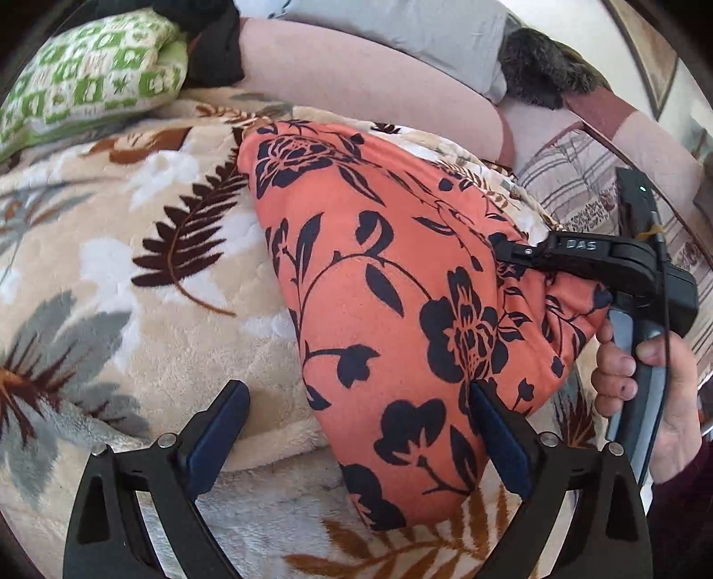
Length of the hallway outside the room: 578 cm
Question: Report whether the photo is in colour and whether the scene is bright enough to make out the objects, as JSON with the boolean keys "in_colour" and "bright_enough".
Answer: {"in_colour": true, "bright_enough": true}

Question: hey which is further back, the beige leaf-patterned blanket at 133,276 or the pink bolster at 366,84
Reply in plain English.
Answer: Looks like the pink bolster.

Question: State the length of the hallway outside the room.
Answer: 578 cm

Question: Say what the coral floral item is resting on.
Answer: It is resting on a beige blanket with a leaf pattern.

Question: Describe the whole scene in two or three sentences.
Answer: A coral fabric item with a dark flower print rests on a beige blanket patterned with leaves, and a hand on the right holds a black and grey gripper device against it. Behind it are a pink padded backrest, a green and white patterned cushion and other soft furnishings. Two dark gripper jaws reach in from the bottom of the view.

